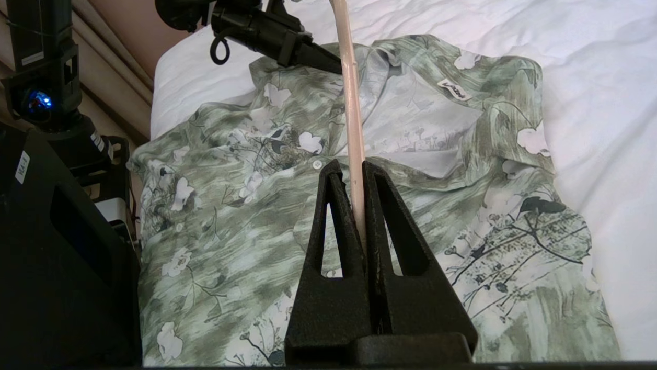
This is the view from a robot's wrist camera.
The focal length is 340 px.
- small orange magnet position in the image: No small orange magnet in view.
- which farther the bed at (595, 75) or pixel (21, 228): bed at (595, 75)
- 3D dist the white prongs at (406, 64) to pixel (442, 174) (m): White prongs not found.
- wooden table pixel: Not in the image.
